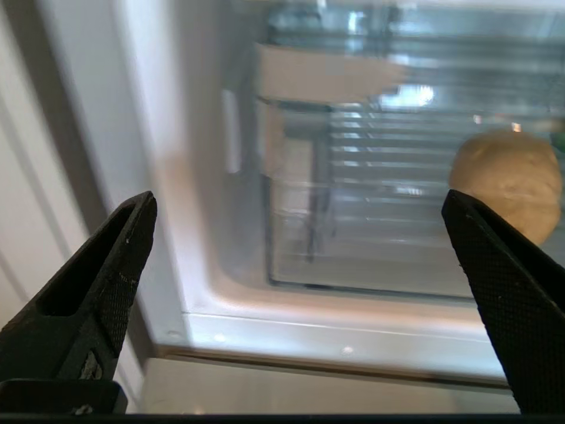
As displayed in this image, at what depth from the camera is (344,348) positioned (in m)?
0.258

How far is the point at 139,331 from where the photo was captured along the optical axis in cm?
26.4

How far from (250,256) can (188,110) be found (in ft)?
0.382

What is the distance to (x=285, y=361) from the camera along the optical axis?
256mm

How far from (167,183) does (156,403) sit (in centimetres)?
13.4

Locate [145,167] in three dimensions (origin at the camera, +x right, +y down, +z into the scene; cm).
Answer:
(-8.0, -2.6, 21.9)

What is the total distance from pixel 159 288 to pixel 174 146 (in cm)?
10.4

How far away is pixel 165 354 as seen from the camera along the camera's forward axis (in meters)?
0.258

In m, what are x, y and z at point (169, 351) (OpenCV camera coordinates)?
(-0.080, 0.098, 0.263)

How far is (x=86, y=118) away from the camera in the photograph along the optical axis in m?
0.194

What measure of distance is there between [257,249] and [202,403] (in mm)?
106

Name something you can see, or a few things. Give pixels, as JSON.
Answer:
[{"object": "potato", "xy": [504, 176]}, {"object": "fridge drawer", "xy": [363, 235]}]

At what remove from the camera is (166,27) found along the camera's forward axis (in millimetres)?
170

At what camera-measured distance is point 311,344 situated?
0.849ft

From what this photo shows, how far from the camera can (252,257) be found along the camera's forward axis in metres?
0.274
